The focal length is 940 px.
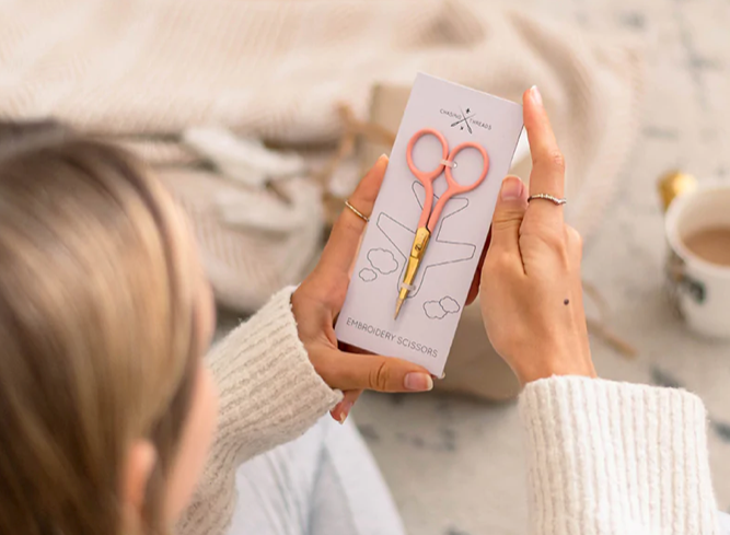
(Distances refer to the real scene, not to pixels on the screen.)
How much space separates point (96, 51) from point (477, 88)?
19.0 inches

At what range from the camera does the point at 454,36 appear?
1.17m

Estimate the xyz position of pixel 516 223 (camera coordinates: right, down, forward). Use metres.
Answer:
(0.10, -0.03, 0.65)

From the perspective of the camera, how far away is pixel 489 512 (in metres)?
1.00

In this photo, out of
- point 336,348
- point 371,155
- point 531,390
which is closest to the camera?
point 531,390

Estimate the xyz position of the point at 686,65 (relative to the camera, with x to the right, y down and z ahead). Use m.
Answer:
(0.44, -0.28, 1.27)

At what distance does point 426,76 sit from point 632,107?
1.68 feet

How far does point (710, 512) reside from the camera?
0.58 metres

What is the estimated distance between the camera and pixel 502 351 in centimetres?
64

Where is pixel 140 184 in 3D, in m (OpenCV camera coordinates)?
(-0.11, -0.04, 0.45)

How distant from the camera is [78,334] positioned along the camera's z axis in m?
0.41

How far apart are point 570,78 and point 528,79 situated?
63 mm

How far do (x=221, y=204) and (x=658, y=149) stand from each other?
0.57 m

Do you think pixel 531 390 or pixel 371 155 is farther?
pixel 371 155

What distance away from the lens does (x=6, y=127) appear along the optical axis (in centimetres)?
45

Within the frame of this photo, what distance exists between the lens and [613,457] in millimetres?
576

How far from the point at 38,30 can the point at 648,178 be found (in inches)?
31.1

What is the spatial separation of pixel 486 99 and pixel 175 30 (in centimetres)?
66

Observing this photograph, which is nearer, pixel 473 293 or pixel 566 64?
pixel 473 293

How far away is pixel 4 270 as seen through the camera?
0.39 m

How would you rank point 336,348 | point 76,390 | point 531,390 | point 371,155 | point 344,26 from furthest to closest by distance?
point 344,26, point 371,155, point 336,348, point 531,390, point 76,390

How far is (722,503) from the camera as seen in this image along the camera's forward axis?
0.98m

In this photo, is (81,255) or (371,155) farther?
(371,155)
